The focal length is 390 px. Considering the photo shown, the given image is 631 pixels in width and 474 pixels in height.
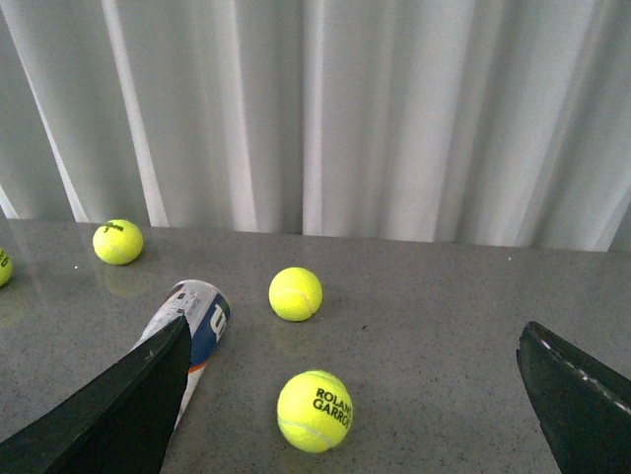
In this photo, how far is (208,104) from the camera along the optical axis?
2.065ft

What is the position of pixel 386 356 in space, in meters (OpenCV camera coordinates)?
(0.083, 0.135, 0.459)

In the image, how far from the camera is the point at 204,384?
0.421 meters

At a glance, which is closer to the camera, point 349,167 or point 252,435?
point 252,435

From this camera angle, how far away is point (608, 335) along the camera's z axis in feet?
1.646

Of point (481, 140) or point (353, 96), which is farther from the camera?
point (481, 140)

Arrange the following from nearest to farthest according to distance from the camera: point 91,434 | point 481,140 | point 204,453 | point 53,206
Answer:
point 91,434, point 204,453, point 481,140, point 53,206

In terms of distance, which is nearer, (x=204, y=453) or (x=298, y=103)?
(x=204, y=453)

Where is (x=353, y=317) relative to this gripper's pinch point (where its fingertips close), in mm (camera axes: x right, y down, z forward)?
(42, 77, 418)

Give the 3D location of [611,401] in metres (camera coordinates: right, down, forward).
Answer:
(0.054, 0.029, 0.071)

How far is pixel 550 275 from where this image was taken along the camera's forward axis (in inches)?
24.26

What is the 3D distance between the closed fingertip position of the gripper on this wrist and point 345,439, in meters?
0.314

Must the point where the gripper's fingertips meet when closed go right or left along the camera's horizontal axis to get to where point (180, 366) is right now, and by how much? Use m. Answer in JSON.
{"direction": "left", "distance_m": 0.040}

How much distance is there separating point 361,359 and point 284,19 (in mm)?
469

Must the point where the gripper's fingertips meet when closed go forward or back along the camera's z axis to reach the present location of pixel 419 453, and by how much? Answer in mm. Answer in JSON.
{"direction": "forward", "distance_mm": 257}

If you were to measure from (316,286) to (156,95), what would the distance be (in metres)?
0.385

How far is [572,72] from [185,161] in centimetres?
60.0

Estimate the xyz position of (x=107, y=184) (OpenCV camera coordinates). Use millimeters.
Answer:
(-380, -105, 713)

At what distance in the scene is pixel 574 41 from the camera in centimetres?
51.5

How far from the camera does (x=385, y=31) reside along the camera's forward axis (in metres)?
0.547

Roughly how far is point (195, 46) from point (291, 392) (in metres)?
0.512

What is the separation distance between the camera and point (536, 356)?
92 mm

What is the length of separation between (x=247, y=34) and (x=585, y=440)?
1.898 ft

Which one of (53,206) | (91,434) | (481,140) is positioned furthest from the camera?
(53,206)

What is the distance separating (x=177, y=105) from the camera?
622 millimetres

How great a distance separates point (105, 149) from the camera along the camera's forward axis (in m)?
0.679

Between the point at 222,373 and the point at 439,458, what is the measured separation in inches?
9.27
